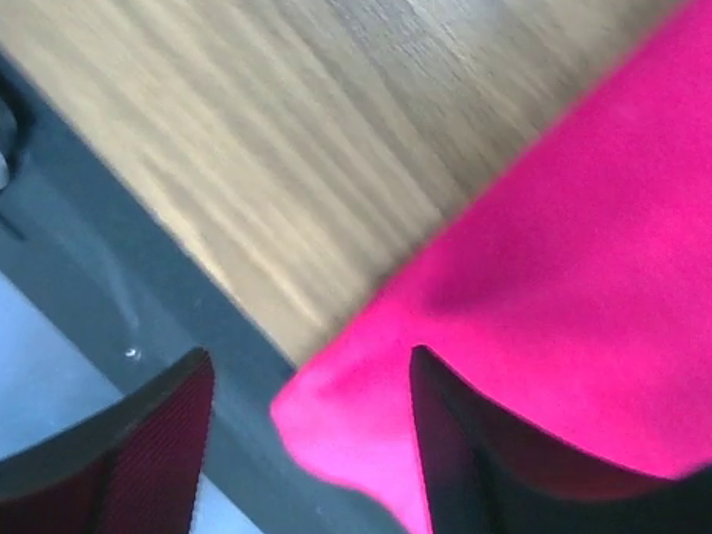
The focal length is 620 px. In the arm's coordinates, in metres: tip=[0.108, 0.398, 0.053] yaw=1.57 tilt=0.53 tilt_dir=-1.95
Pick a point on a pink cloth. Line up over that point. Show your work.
Pink cloth: pixel (625, 292)
Where the gripper would land: (371, 279)
Error right in the picture: about 0.062 m
Error up in the picture: about 0.021 m, ignoring height (the point only appears below the landing spot because of the viewpoint)
Picture right, in the arm's axes = (cos(yaw), sin(yaw)) = (cos(1.57), sin(1.57)) = (0.001, 1.000)
Picture up, in the arm's axes = (-sin(yaw), cos(yaw)) = (-1.000, 0.001)
Move = error right * picture right + error up * picture up = 0.062 * (0.001, 1.000) + 0.021 * (-1.000, 0.001) = (-0.021, 0.062) m
Target = tip + move = (0.108, 0.398) + (-0.021, 0.062) = (0.087, 0.460) m
Distance to move = sqrt((-0.021)^2 + 0.062^2) = 0.065 m
Lined up already (within 0.02 m)? 0.065 >= 0.02, so no
